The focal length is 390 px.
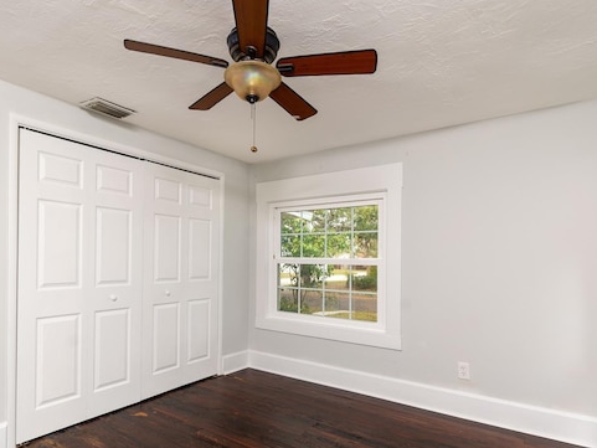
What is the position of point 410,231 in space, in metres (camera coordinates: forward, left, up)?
(3.32, -0.91, -0.07)

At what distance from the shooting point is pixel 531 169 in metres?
2.89

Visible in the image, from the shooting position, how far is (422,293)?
3.22 meters

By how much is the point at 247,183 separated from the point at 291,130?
1232 mm

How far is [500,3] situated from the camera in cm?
167

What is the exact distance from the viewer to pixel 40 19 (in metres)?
1.66

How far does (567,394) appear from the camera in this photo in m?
2.68

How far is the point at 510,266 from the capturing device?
9.56 feet

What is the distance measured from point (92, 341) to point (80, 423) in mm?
557

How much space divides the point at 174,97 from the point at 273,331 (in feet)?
8.20

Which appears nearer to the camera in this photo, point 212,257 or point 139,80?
point 139,80

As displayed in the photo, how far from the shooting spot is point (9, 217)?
2.23 meters

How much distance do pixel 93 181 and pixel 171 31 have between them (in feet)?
4.64

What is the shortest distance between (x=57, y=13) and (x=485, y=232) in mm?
2959

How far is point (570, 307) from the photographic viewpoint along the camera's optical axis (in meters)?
2.71

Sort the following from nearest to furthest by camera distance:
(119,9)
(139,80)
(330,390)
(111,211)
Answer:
(119,9) → (139,80) → (111,211) → (330,390)

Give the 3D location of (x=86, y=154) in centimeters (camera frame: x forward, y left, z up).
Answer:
(268, 153, 50)

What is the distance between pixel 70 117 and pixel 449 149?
2.83 meters

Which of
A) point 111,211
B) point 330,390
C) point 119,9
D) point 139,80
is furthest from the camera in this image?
point 330,390

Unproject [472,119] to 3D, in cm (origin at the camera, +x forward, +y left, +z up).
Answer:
(303, -127, 76)

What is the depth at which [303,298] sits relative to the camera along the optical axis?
3.96 m

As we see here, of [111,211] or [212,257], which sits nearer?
[111,211]

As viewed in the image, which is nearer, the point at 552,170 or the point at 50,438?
the point at 50,438
